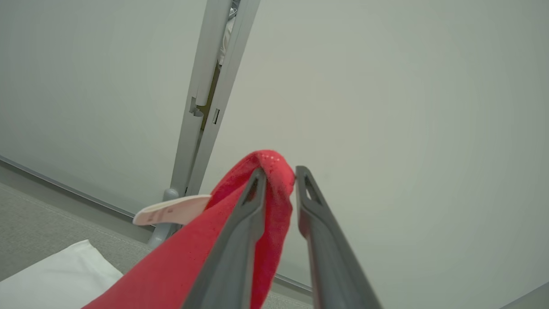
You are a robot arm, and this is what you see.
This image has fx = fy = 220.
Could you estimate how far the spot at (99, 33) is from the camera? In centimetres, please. It's about 40.0 centimetres away.
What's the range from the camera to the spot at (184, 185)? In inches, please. I'd estimate 21.9 inches.
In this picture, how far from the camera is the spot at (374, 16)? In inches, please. Close to 14.0 inches.
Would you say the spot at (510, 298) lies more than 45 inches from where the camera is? nope
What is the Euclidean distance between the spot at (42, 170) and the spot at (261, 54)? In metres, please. Roughly 0.677 metres.
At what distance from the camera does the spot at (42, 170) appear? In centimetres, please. 57.2 centimetres or so.
